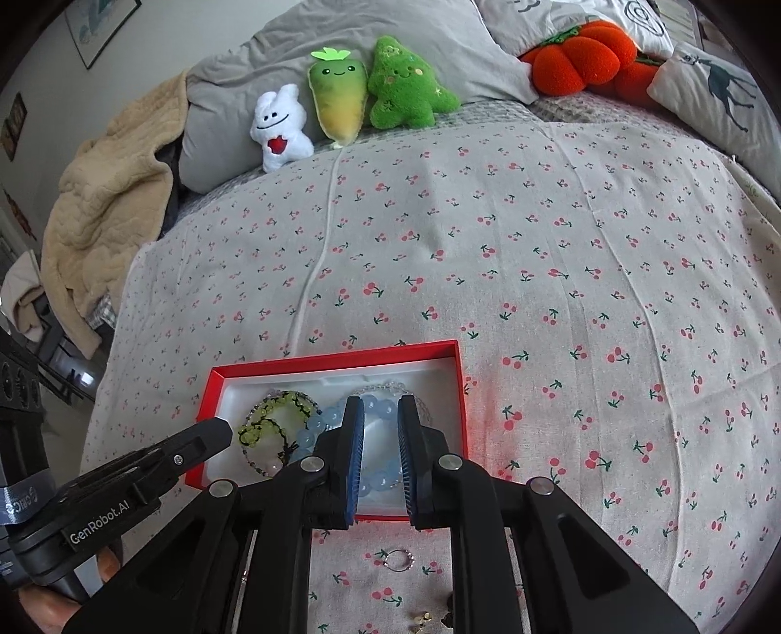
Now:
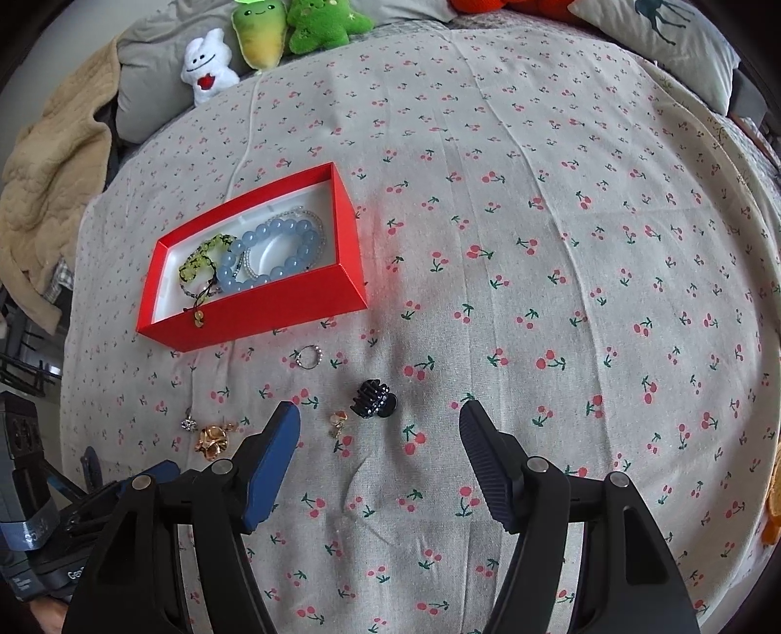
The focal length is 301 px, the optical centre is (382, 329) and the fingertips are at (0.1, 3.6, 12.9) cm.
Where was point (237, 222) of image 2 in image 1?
[318, 382]
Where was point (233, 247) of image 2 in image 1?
[311, 423]
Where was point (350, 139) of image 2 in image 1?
[457, 273]
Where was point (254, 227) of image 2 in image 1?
[340, 399]
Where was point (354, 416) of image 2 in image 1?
[439, 619]
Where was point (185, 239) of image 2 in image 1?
[246, 378]
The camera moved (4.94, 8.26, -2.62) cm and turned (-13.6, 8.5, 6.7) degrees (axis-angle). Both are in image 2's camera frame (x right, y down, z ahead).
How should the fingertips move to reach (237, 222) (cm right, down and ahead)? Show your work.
Match in image 1: (318, 382)
Lens distortion: too large to triangulate
Depth ~ 21.1 cm
Right of the camera ~ -11.6 cm
Down from the camera ~ -8.7 cm
Offset = (right, down, depth) - fingertips = (-11.6, -8.7, 21.1) - (0.1, 3.6, 12.9) = (-11.7, -12.3, 8.2) cm
Between the fingers? no
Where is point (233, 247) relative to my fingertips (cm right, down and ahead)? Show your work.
Match in image 1: (311, 423)
Lens distortion: too large to triangulate
Depth ~ 19.5 cm
Right of the camera ~ -10.9 cm
Down from the camera ~ -6.0 cm
Offset = (right, down, depth) - fingertips = (-10.9, -6.0, 19.5) - (0.1, 3.6, 12.9) = (-11.0, -9.6, 6.6) cm
Between the fingers? no
